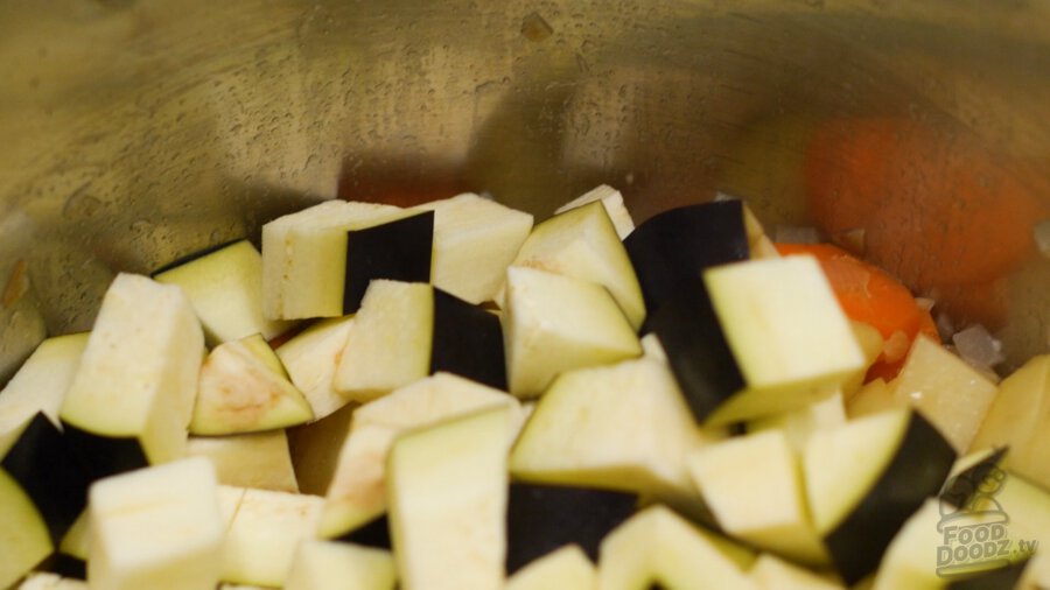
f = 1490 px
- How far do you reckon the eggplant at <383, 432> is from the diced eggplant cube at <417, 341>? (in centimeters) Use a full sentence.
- The distance separating the eggplant at <383, 432> and the diced eggplant cube at <417, 341> is roughly 1.8 cm.
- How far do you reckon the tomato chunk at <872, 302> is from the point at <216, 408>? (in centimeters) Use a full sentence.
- The distance separating the tomato chunk at <872, 302> and the point at <216, 408> is roughly 10.0 cm.
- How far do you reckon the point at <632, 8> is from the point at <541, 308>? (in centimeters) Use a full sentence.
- The distance separating the point at <632, 8> and the point at <541, 308> is roughly 5.5 cm.
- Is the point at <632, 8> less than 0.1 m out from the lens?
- no
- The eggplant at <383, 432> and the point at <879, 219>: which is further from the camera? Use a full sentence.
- Seen from the camera, of the eggplant at <383, 432> and the point at <879, 219> the further one is the point at <879, 219>.
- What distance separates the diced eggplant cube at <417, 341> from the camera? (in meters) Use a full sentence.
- The distance between the lens and the diced eggplant cube at <417, 341> is 0.204 m.
